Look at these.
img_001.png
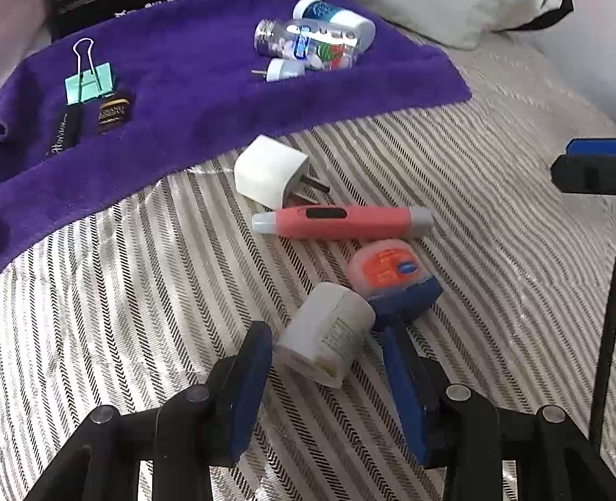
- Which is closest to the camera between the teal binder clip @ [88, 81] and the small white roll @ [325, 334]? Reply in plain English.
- That would be the small white roll.
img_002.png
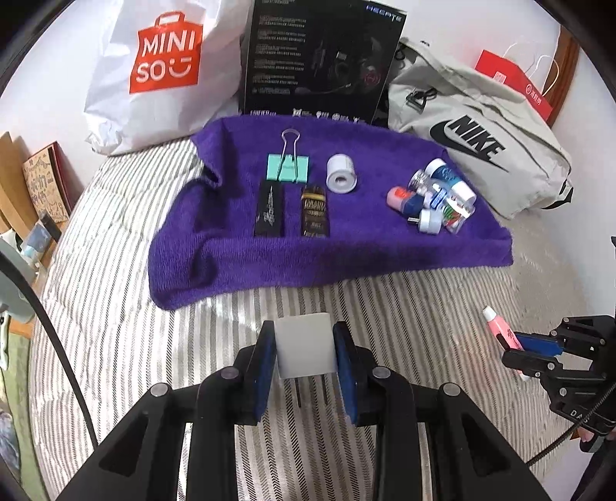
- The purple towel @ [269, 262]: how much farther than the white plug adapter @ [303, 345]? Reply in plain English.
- About 2.2 in.
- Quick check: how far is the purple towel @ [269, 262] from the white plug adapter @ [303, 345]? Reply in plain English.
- 2.8 in
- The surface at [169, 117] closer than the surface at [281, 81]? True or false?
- True.
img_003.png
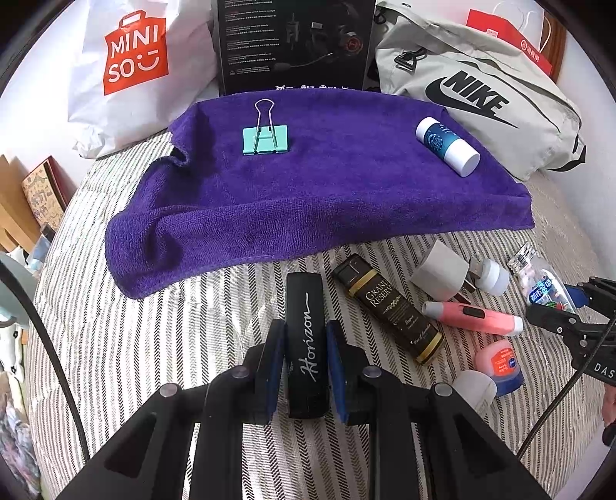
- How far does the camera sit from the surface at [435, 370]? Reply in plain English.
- Depth: 4.5 in.
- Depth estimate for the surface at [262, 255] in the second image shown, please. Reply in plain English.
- 5.9 in from the camera.
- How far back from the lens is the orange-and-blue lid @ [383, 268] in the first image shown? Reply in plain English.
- Looks like 5.3 in.
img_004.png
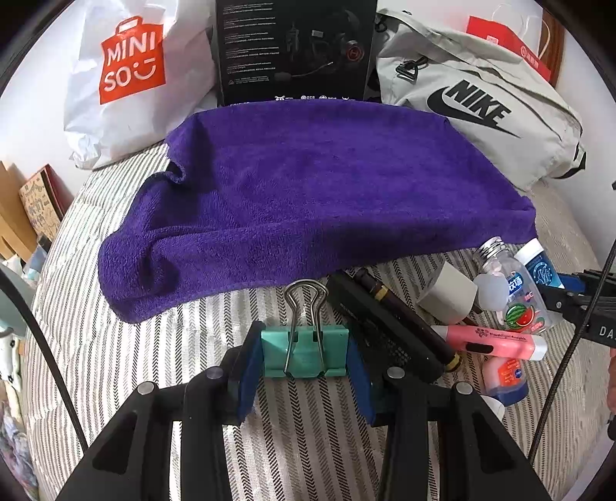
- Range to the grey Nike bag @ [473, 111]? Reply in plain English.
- That's 8.1 in.
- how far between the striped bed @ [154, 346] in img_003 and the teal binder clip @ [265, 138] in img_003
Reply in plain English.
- The distance is about 7.5 in.
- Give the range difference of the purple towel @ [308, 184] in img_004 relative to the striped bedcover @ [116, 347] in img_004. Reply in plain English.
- 2.8 in, approximately.
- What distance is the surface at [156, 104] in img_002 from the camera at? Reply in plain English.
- About 7.5 in from the camera.
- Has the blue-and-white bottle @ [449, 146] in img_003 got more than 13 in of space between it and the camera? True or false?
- False.
